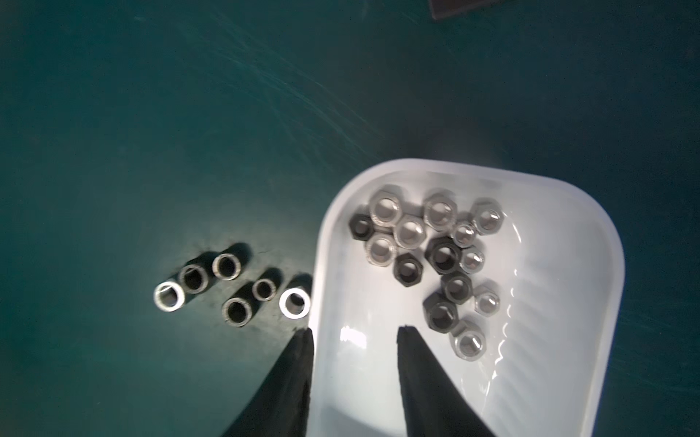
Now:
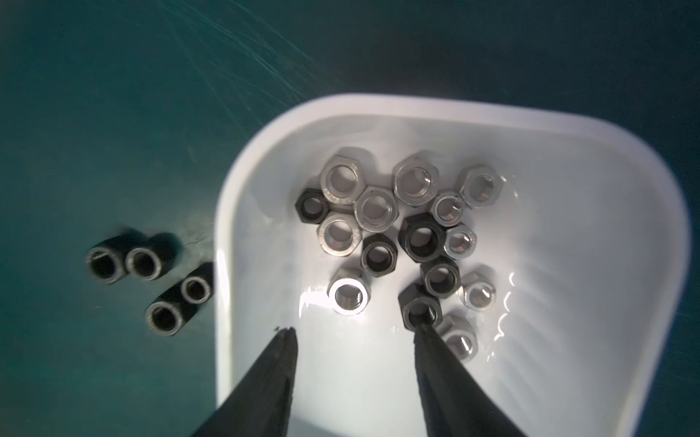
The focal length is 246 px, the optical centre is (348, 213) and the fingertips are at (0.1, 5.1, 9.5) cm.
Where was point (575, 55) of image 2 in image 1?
[552, 128]
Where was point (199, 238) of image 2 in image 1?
[268, 249]
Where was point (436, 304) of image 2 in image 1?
[454, 308]
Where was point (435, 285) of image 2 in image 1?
[453, 294]
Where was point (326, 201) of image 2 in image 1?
[372, 224]
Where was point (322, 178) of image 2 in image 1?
[371, 207]
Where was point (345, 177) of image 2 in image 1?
[385, 206]
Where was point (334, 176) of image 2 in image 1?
[379, 205]
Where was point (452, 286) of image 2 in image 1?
[466, 294]
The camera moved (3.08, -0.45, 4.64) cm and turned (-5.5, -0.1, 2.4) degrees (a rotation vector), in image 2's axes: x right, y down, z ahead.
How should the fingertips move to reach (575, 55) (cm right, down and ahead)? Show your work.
Match in image 1: (552, 128)
Lens distortion: small
Without the rotation = (552, 128) rotated by (5.5, 0.1, -2.4) degrees = (557, 91)
Shift in y = 91 - 55 = 36 px
Pixels from centre = 91 - 213 = -122 px
Depth = (focal length · move down - pixels from centre · move ahead) / shift = (246 · (-0.45) - (-122) · 4.64) / 36 = (-110.7 - (-566.08)) / 36 = 455.38 / 36 = 12.6 cm
Right of the camera ≈ 11.7 cm
Down from the camera ≈ -7.6 cm
Offset = (right, down, depth) - fingertips = (11.7, -7.6, 12.6) - (0.1, 5.1, 9.5) = (11.6, -12.7, 3.1) cm
Between the fingers? no
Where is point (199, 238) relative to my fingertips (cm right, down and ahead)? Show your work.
Match in image 1: (268, 249)
Lens distortion: small
Without the rotation = (268, 249) rotated by (5.5, 0.1, -2.4) degrees = (270, 228)
Shift in x = 270 - 199 = 71 px
Pixels from centre = 270 - 348 = -78 px
Depth = (focal length · move right - pixels from centre · move ahead) / shift = (246 · 3.08 - (-78) · 4.64) / 71 = (757.68 - (-361.92)) / 71 = 1119.6 / 71 = 15.8 cm
Right of the camera = (x - centre x) · depth / focal length = (199 - 348) · 15.8 / 246 = -9.6 cm
Down from the camera = (y - centre y) · depth / focal length = (238 - 213) · 15.8 / 246 = 1.6 cm
Offset = (right, down, depth) - fingertips = (-9.6, 1.6, 15.8) - (0.1, 5.1, 9.5) = (-9.7, -3.5, 6.3) cm
Between the fingers? no
